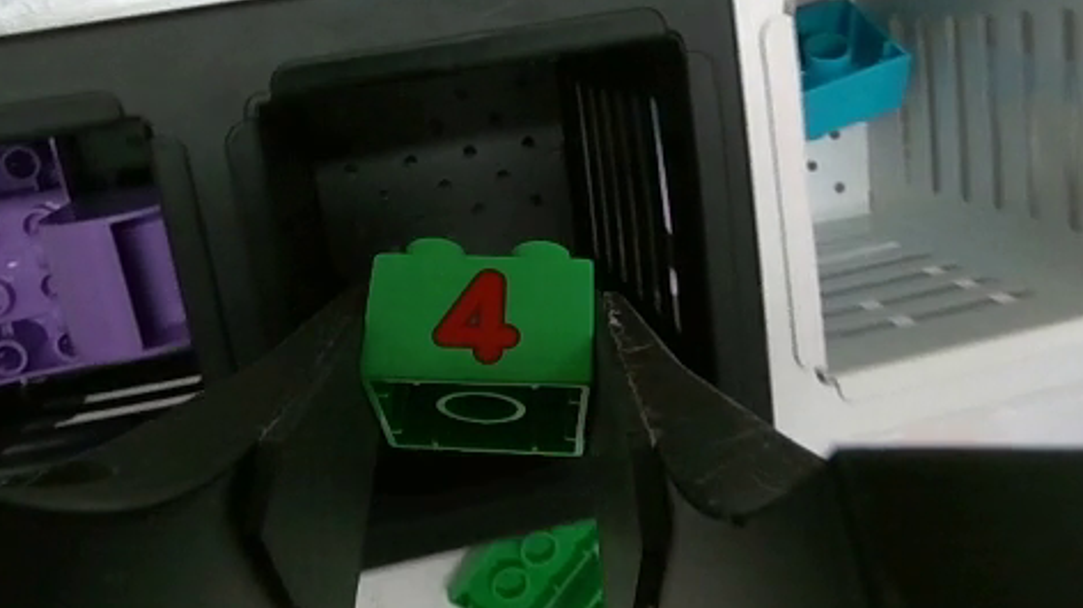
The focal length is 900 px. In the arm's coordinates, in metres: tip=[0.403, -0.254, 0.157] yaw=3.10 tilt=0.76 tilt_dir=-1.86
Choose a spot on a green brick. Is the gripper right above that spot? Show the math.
Green brick: at (517, 400)
Where the gripper would land: (485, 309)
Error right in the image: about 0.002 m
Error up in the image: about -0.012 m
Image right, in the arm's axes = (cos(yaw), sin(yaw)) = (cos(3.10), sin(3.10)) = (-0.999, 0.042)
Image up, in the arm's axes = (-sin(yaw), cos(yaw)) = (-0.042, -0.999)
Move = error right * image right + error up * image up = 0.002 * (-0.999, 0.042) + (-0.012) * (-0.042, -0.999) = (-0.001, 0.012) m
Target = tip + move = (0.403, -0.254) + (-0.001, 0.012) = (0.402, -0.242) m
Distance to move = sqrt((-0.001)^2 + 0.012^2) = 0.012 m
Lined up (within 0.02 m)? 0.012 < 0.02, so yes
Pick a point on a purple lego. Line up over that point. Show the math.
Purple lego: at (108, 255)
Where the gripper would land: (485, 309)
Error right in the image: about -0.071 m
Error up in the image: about 0.000 m
Image right, in the arm's axes = (cos(yaw), sin(yaw)) = (cos(3.10), sin(3.10)) = (-0.999, 0.042)
Image up, in the arm's axes = (-sin(yaw), cos(yaw)) = (-0.042, -0.999)
Move = error right * image right + error up * image up = -0.071 * (-0.999, 0.042) + 0.000 * (-0.042, -0.999) = (0.071, -0.003) m
Target = tip + move = (0.403, -0.254) + (0.071, -0.003) = (0.474, -0.257) m
Distance to move = sqrt(0.071^2 + (-0.003)^2) = 0.071 m
Lined up before moving (within 0.02 m)? 0.071 >= 0.02, so no
